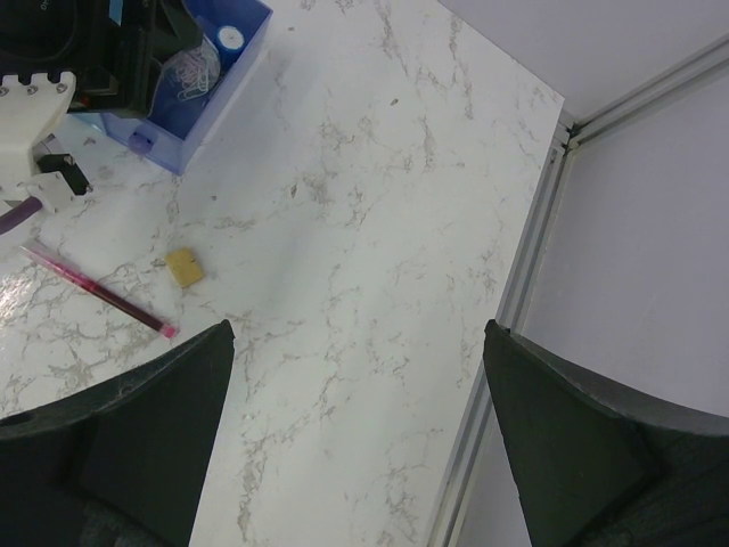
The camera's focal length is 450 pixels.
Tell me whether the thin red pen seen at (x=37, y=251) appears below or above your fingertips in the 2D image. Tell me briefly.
In the 2D image, the thin red pen seen at (x=37, y=251) is above the fingertips.
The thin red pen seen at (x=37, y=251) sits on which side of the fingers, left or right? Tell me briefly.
To center on the thin red pen seen at (x=37, y=251), the arm must translate left.
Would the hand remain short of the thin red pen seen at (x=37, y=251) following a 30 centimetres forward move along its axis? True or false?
False
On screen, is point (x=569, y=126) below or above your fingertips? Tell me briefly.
Point (x=569, y=126) appears above the fingertips in the image.
